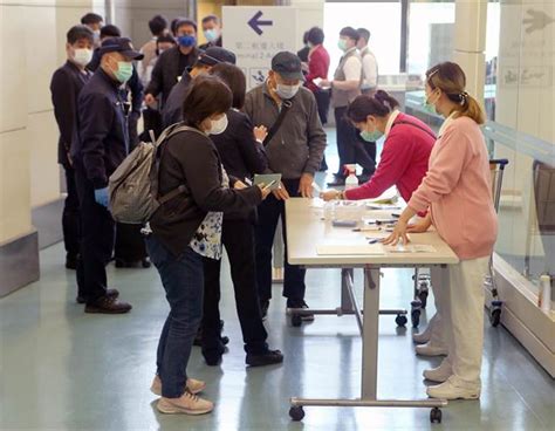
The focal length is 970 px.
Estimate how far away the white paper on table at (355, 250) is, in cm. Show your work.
Edge pixels: (316, 249), (384, 249)
True size ≈ 29.3 cm
Apparent size = 384 - 316 = 68 px
Depth = focal length × true size / apparent size = 970 × 29.3 / 68 = 418.0 cm
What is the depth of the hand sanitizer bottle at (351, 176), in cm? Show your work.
Edge pixels: (352, 164), (352, 188)
True size ≈ 12.8 cm
Apparent size = 188 - 164 = 24 px
Depth = focal length × true size / apparent size = 970 × 12.8 / 24 = 517.3 cm
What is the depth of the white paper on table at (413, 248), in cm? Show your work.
Edge pixels: (385, 249), (434, 248)
True size ≈ 21.8 cm
Apparent size = √((434 - 385)² + (249 - 248)²) = 49 px
Depth = focal length × true size / apparent size = 970 × 21.8 / 49 = 431.6 cm
